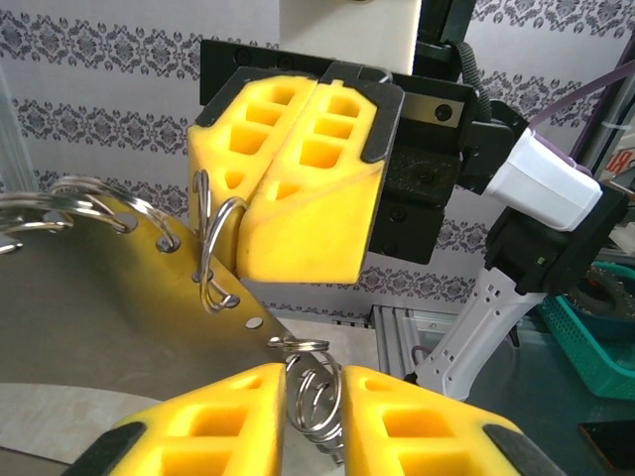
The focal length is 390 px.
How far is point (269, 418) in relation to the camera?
0.225 feet

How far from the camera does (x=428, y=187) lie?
148mm

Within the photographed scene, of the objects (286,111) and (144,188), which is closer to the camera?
(286,111)

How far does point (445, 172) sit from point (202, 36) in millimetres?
586

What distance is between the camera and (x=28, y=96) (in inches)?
26.43

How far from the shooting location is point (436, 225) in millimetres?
150

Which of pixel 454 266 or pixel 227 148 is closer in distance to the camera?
pixel 227 148

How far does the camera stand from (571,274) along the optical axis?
394mm

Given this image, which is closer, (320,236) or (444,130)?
(320,236)

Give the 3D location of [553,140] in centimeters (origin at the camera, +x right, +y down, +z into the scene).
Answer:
(41.0, -17.1, 65.4)

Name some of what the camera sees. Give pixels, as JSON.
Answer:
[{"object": "keyring", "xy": [203, 238]}]

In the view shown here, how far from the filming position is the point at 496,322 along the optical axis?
1.458 ft

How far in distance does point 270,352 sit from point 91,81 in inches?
28.63

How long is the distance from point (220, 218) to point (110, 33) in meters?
0.686

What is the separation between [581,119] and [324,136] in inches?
28.03

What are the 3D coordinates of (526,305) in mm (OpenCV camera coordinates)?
(236, 71, 424)

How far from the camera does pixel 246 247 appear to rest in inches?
3.24

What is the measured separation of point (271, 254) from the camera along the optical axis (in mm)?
86
